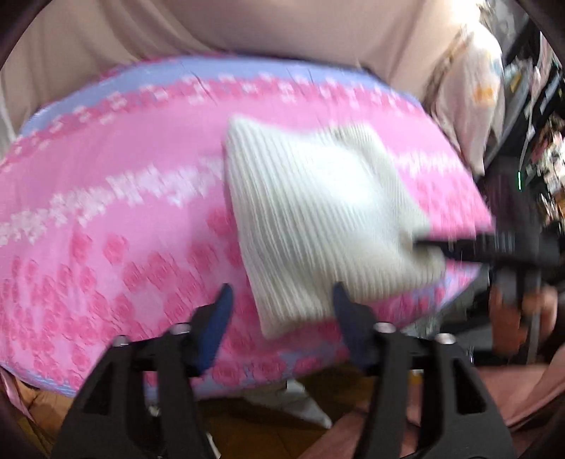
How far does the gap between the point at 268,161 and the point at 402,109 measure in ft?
2.094

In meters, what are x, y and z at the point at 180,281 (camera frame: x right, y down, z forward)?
(-0.106, 0.054, 0.206)

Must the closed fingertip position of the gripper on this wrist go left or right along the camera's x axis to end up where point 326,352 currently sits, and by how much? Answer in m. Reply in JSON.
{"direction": "right", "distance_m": 0.048}

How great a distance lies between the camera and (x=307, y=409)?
71.1 cm

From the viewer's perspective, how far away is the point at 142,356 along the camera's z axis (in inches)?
2.35

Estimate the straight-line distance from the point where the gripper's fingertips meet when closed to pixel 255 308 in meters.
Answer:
0.097

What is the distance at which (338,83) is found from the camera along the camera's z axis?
0.520 m

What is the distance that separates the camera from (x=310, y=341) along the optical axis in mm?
206

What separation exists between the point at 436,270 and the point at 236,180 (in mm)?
252

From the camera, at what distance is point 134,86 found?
350mm

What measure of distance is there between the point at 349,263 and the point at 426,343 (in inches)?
4.64

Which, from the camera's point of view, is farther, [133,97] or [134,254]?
[133,97]

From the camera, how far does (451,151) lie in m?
0.543

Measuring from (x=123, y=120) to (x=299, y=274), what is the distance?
1.360 ft

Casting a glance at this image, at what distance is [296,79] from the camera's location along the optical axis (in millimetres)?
473

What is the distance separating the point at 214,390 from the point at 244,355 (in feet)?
0.166

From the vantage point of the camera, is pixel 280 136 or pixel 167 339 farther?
pixel 280 136

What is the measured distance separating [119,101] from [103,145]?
0.165 metres

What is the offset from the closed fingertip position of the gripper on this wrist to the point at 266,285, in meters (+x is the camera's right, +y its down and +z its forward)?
(-0.013, 0.013, 0.050)

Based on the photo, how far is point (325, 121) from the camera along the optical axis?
39.9 cm

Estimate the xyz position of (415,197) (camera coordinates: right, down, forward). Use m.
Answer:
(0.260, -0.063, 0.361)

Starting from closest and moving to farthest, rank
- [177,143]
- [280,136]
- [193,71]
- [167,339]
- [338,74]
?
[167,339] < [280,136] < [177,143] < [193,71] < [338,74]

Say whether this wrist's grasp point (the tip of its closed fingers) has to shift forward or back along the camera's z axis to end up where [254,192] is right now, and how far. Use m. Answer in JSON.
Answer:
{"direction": "forward", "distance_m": 0.075}

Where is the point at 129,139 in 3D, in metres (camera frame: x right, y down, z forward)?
(-0.254, -0.151, 0.275)

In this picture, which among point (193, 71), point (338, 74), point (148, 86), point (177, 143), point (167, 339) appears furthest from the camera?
point (338, 74)

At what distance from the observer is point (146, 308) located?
183 millimetres

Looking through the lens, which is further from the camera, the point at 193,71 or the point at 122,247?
the point at 193,71
